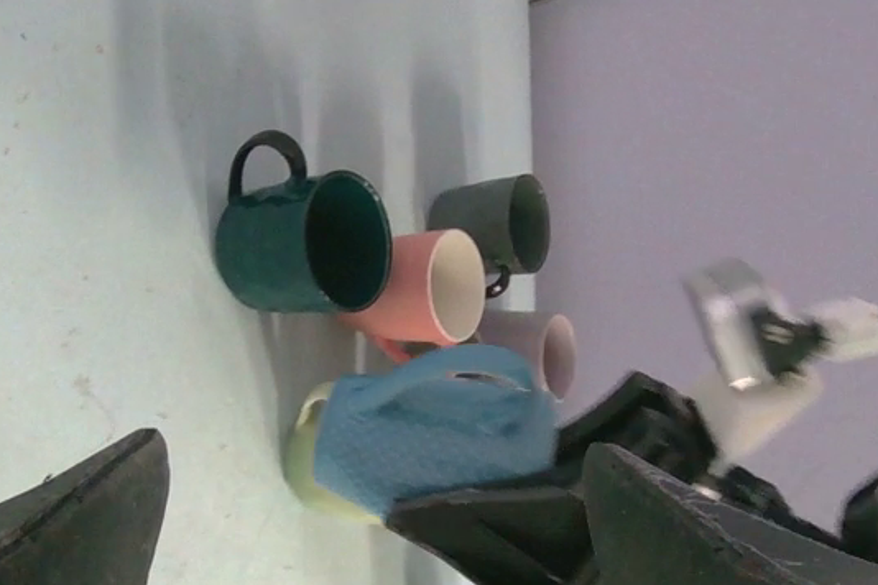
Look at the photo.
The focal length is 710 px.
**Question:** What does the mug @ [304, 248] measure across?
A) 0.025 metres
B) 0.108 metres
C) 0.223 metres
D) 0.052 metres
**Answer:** B

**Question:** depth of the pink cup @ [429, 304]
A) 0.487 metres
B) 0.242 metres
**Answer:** A

